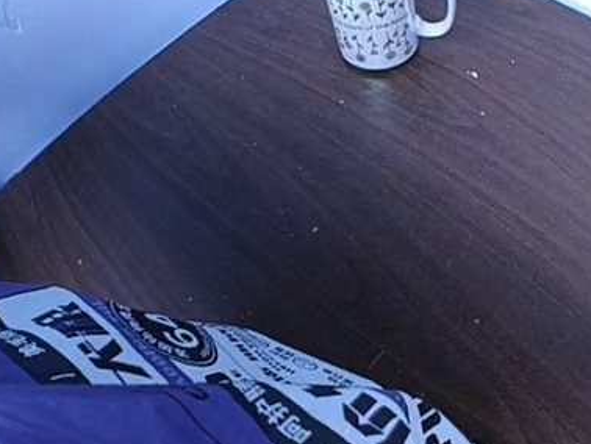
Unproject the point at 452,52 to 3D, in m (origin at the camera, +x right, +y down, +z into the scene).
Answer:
(0.171, -0.184, 0.541)

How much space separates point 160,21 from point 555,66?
1.717 ft

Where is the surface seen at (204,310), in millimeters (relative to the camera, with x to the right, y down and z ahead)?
(-79, 77, 452)

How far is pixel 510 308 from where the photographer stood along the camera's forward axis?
15.23 inches

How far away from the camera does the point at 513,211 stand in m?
0.428

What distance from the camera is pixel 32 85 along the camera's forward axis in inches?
24.77

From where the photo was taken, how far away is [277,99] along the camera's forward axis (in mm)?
566

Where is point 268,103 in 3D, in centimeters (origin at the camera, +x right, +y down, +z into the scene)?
(-2.9, -12.7, 56.5)

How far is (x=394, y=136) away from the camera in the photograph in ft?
1.640

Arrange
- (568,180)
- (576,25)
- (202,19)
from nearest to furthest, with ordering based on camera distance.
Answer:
(568,180) → (576,25) → (202,19)

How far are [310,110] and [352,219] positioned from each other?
0.470 ft

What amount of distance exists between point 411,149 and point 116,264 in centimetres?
30.7

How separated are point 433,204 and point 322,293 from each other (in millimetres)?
124

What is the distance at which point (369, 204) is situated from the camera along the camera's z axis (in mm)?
468

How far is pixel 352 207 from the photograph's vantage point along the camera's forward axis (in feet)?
1.542

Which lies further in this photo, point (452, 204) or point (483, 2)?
point (483, 2)

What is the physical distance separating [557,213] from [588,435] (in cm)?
18.6

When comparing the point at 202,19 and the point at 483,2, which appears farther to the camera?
the point at 202,19

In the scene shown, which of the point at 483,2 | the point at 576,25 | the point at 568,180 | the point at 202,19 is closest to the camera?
the point at 568,180

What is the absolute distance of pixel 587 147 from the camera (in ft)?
1.451

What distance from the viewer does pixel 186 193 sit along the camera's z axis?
1.729ft

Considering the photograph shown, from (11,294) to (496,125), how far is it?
0.436 meters
